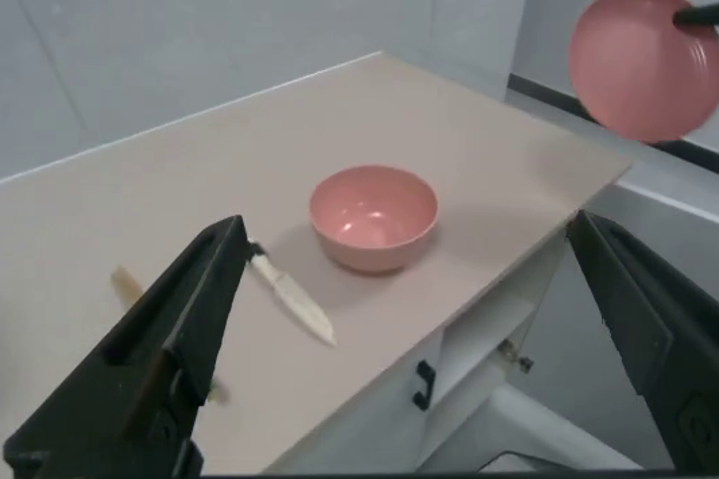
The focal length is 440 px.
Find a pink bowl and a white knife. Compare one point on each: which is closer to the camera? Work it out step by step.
Pink bowl: at (372, 207), depth ≈ 56.1 cm
White knife: at (294, 297), depth ≈ 47.6 cm
Comparison: 47.6 < 56.1
Answer: white knife
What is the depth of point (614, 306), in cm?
10.4
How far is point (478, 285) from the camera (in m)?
0.50
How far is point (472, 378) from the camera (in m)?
1.13
